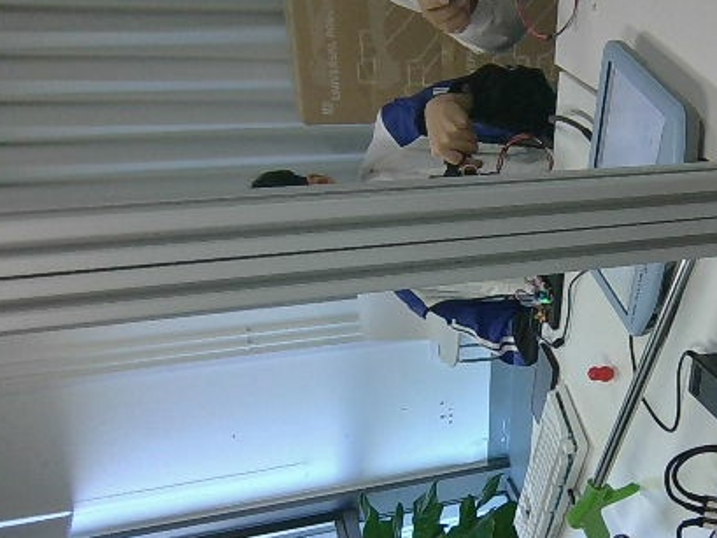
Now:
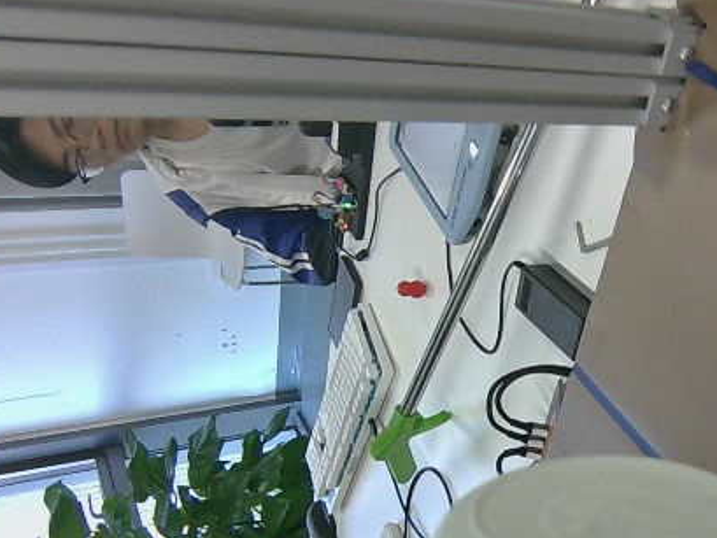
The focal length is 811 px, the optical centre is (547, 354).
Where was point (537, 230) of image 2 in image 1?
[706, 323]
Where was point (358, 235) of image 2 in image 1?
[554, 326]
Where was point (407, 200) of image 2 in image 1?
[594, 296]
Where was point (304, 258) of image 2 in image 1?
[510, 341]
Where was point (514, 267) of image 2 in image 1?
[687, 356]
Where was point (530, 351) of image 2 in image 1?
[703, 431]
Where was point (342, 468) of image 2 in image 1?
[546, 534]
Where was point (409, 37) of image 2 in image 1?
[580, 211]
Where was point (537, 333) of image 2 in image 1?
[708, 415]
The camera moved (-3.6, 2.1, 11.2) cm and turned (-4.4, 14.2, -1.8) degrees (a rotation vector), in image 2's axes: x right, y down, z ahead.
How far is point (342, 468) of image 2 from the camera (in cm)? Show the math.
Match in image 1: (546, 534)
Lens distortion: small
Without the rotation = (546, 534) rotated by (4.4, -14.2, 1.8) degrees = (337, 471)
Parallax in x = 337 - 342 = -5 px, too small to triangulate
Depth: about 135.5 cm
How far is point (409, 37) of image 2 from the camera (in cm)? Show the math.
Match in image 1: (580, 211)
Lens distortion: small
Without the rotation = (580, 211) rotated by (4.4, -14.2, 1.8) degrees = (381, 140)
Parallax in y = 140 - 37 = 103 px
Pixels from centre = 140 - 354 = -214 px
Depth = (focal length * move down - pixels from centre * move ahead) / parallax = (811 * 2.1 - (-214) * 11.2) / 103 = (1703.1 - (-2396.8)) / 103 = 4099.9 / 103 = 39.8 cm
